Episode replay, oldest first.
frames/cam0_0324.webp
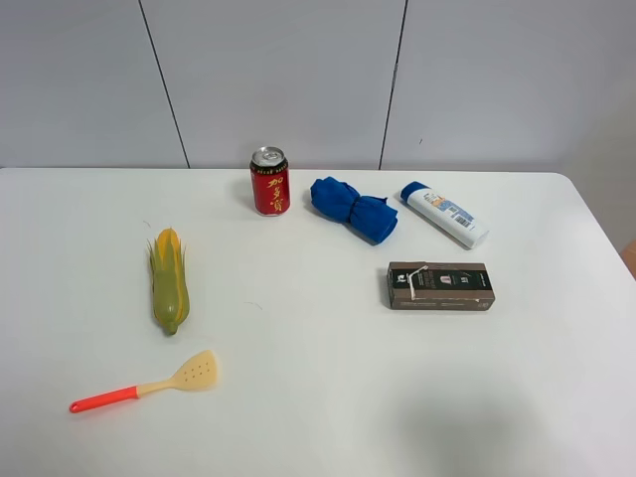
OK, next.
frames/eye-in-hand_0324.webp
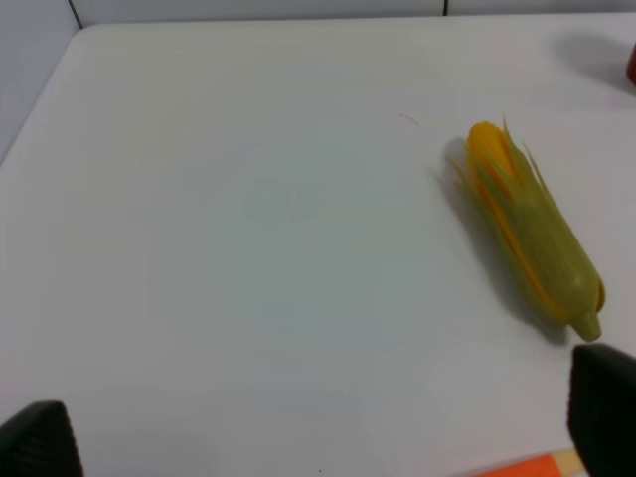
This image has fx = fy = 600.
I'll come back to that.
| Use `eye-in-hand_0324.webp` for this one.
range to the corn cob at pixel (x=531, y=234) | 16.4in. |
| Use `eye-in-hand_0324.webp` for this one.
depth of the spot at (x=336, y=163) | 20.6in. |
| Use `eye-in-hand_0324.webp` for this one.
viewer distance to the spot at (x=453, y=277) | 17.3in. |
